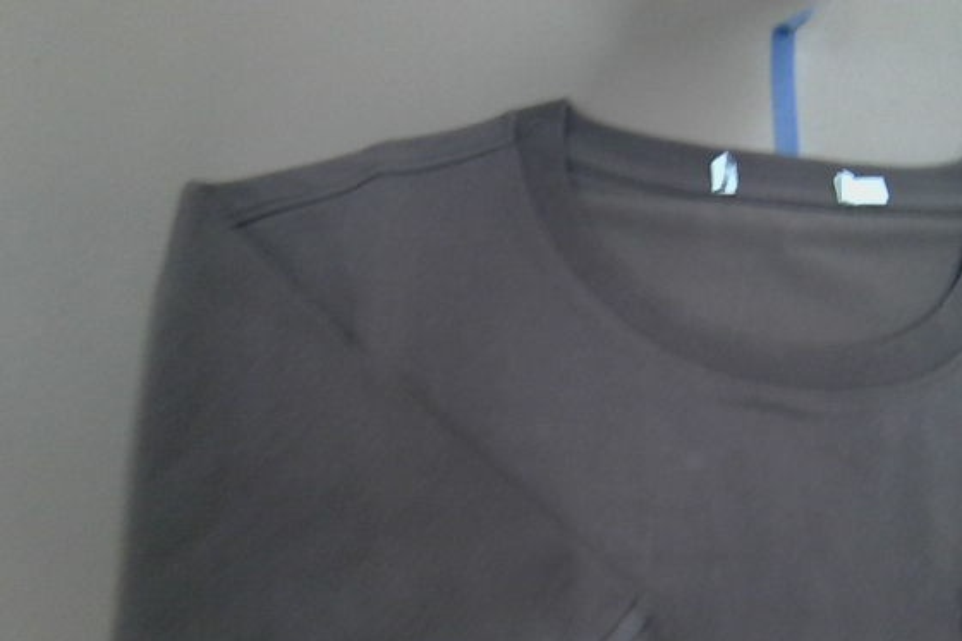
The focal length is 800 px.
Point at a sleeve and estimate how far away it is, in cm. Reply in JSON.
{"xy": [365, 634], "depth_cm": 23.5}
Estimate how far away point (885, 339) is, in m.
0.29
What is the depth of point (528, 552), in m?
0.25
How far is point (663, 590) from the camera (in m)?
0.25
